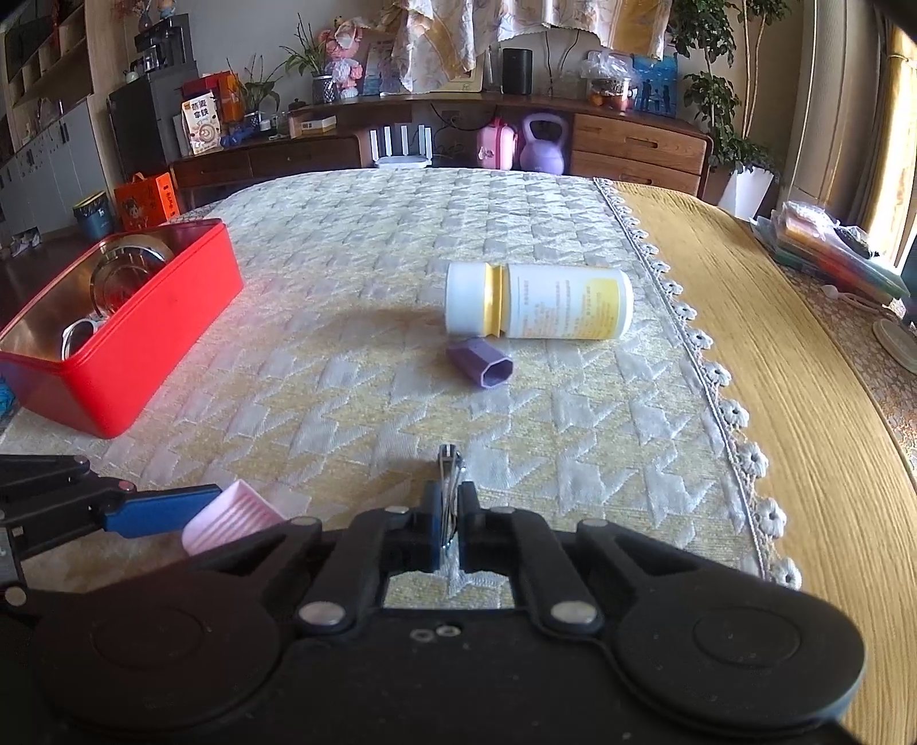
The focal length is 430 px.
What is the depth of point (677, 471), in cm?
18.7
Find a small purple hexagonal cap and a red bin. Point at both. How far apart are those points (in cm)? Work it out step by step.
Small purple hexagonal cap: pixel (482, 364), depth ≈ 22.1 cm
Red bin: pixel (124, 338), depth ≈ 20.3 cm
Gap in the image plane ≈ 21.5 cm
Depth gap = 22.1 - 20.3 = 1.8 cm
Distance = √(gap in the image plane² + depth gap²) = √(21.5² + 1.8²) = 21.6 cm
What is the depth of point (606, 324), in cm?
23.4
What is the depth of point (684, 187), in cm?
128.3
